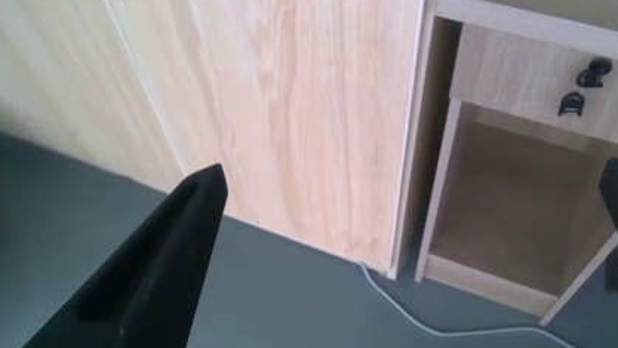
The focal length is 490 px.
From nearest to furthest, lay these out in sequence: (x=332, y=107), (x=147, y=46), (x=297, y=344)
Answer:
(x=332, y=107), (x=147, y=46), (x=297, y=344)

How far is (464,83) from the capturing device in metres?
0.553

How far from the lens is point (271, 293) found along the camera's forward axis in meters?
1.004

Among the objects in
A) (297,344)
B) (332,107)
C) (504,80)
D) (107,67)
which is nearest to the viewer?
(504,80)

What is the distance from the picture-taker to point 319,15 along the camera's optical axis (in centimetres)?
55.4

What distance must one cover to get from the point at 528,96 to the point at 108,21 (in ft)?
1.841

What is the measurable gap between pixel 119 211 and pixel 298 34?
29.30 inches

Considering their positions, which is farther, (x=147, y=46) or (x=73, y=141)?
(x=73, y=141)

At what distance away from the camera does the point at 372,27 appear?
53.7cm

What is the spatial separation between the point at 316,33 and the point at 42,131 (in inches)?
29.75

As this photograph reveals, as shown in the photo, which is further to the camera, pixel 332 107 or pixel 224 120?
pixel 224 120

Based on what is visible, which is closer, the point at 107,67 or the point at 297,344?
the point at 107,67

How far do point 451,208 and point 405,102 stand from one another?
435mm

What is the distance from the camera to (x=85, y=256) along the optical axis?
1090mm

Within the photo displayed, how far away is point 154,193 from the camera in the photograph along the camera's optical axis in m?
1.174

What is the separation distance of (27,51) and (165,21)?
336 mm

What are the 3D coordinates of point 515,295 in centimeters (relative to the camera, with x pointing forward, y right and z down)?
(89.4, 39.8, 23.6)

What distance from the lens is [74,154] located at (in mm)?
1105

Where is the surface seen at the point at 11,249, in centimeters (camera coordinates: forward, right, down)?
(111.8, -63.7, 16.6)

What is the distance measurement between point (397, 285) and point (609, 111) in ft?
1.970

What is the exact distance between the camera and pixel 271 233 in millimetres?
1094

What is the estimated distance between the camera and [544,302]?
868 millimetres

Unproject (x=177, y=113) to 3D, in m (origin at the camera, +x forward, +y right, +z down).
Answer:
(0.810, -0.207, -0.094)
